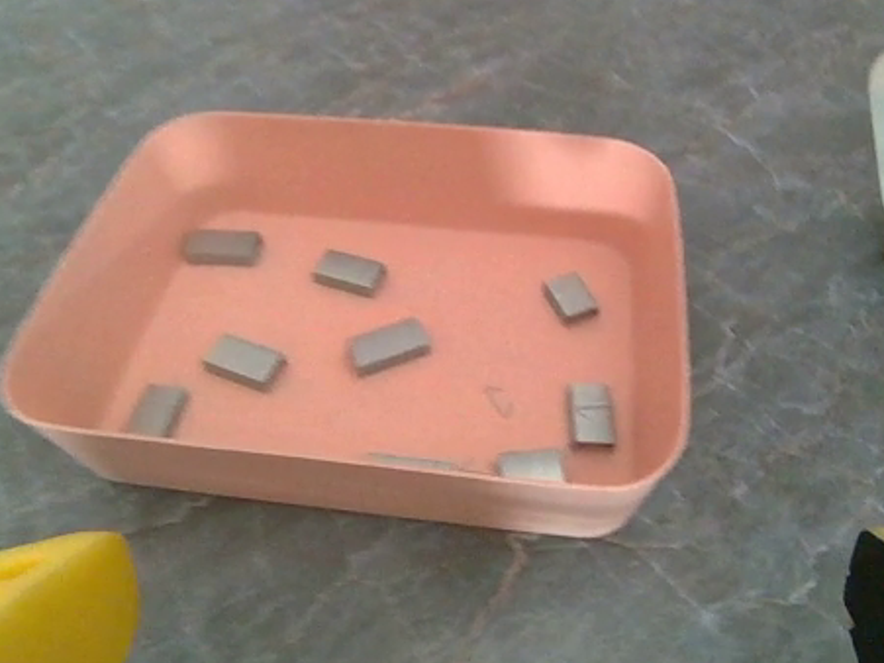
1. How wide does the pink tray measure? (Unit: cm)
18.3 centimeters
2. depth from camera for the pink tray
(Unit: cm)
28.8 centimeters
